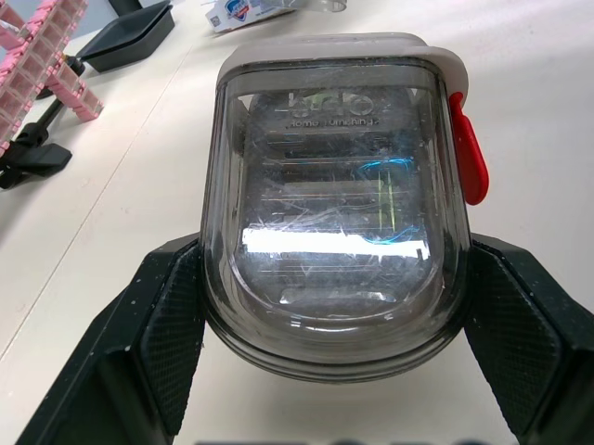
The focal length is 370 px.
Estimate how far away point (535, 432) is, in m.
0.07
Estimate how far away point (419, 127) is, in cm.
9.5
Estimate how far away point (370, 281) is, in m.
0.08
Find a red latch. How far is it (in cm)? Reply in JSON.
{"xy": [471, 162], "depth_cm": 10.2}
